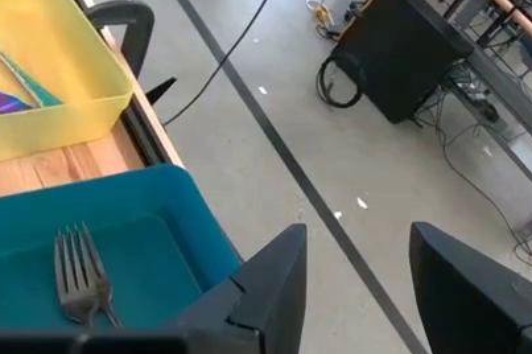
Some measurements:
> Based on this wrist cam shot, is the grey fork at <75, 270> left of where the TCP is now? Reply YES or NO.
YES
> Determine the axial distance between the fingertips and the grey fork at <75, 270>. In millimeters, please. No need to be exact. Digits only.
189
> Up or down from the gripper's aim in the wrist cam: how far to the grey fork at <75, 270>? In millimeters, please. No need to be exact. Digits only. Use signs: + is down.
+140
